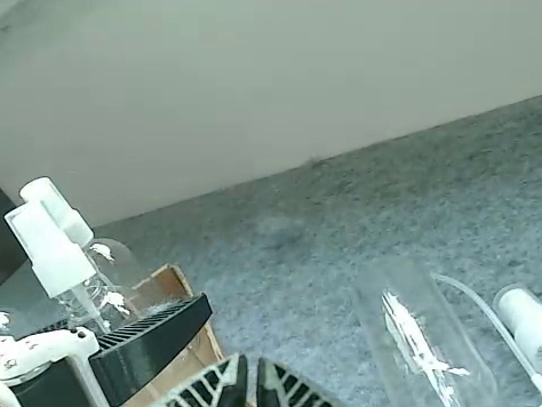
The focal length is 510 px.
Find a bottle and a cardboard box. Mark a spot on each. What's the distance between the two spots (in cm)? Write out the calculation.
Bottle: pixel (95, 303), depth ≈ 23.7 cm
Cardboard box: pixel (201, 353), depth ≈ 34.0 cm
Gap in the image plane ≈ 5.1 cm
Depth gap = 34.0 - 23.7 = 10.3 cm
Distance = √(gap in the image plane² + depth gap²) = √(5.1² + 10.3²) = 11.5 cm
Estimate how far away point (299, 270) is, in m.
0.361
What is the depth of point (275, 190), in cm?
48.3
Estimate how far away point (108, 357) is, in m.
0.209
